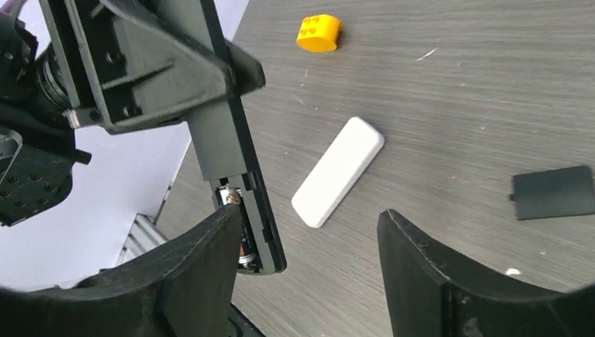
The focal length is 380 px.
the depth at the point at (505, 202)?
Around 31.4 centimetres
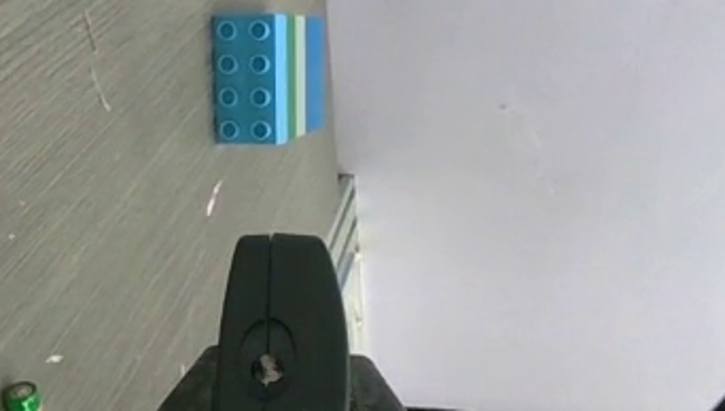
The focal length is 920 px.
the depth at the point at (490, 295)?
Around 84.5 centimetres
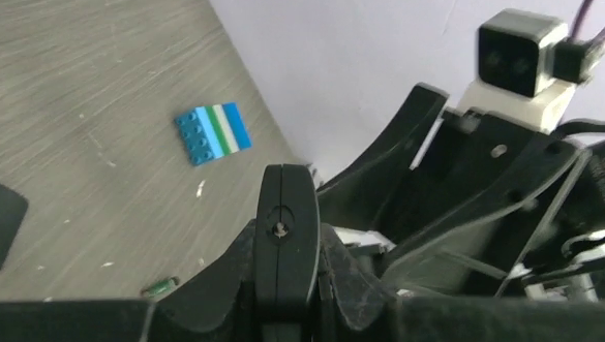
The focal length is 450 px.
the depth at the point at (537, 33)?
Around 24.0 centimetres
